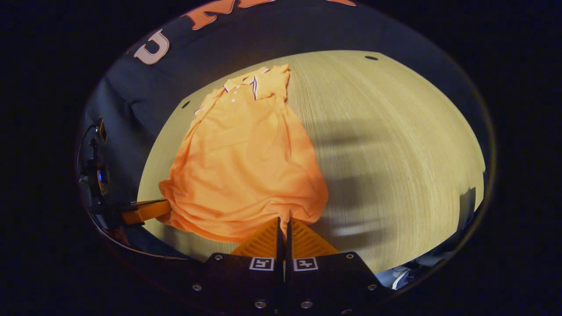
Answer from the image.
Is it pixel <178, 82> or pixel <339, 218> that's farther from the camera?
Pixel <178, 82>.
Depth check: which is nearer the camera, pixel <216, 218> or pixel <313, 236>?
Pixel <313, 236>.
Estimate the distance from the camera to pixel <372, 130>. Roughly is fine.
15 centimeters.
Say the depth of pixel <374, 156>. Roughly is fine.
13 centimeters.
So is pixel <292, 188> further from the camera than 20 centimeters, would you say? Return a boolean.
False
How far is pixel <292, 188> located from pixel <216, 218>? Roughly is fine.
10 centimeters.
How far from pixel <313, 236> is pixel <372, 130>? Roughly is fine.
15 centimeters.
